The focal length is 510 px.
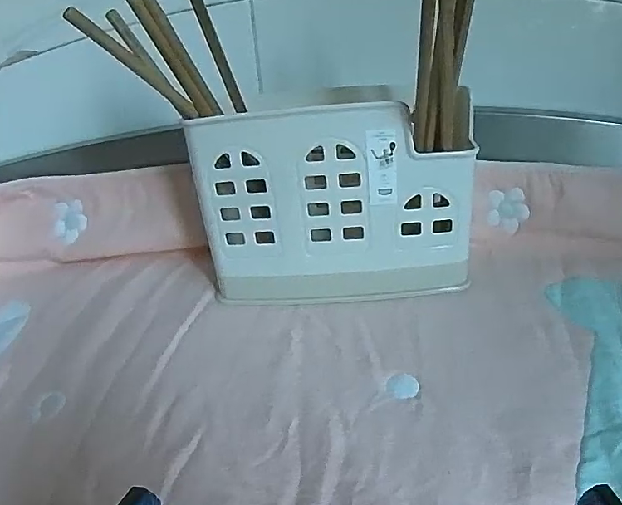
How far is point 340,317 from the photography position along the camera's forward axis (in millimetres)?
356

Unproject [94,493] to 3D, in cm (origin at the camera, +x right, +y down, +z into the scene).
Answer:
(-12.0, 12.3, 23.5)

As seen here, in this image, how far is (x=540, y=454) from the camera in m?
0.23

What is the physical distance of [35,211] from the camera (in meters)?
0.49

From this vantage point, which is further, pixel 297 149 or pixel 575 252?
pixel 575 252

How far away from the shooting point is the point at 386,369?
11.87 inches

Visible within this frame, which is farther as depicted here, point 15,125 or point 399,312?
point 15,125

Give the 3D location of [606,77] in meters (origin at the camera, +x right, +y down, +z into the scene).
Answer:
(0.250, -0.166, 0.378)

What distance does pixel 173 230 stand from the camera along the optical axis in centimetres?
46.4

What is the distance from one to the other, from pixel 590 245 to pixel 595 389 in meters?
0.18

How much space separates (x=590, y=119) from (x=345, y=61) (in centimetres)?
21.8

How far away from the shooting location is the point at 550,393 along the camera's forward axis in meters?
0.26

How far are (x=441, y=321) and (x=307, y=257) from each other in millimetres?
104

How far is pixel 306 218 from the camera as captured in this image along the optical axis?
1.150 feet

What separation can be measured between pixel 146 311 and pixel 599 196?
38.9 cm

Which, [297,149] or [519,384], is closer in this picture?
[519,384]

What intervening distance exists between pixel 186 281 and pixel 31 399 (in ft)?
0.54

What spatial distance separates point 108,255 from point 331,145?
27.9 centimetres

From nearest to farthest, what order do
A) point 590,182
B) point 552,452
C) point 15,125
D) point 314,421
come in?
point 552,452, point 314,421, point 590,182, point 15,125

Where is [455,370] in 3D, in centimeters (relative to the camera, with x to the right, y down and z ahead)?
(8.7, 7.0, 29.3)

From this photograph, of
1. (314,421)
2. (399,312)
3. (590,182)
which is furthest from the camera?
(590,182)

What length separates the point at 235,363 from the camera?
0.32 metres

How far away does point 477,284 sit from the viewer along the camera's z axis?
376 mm
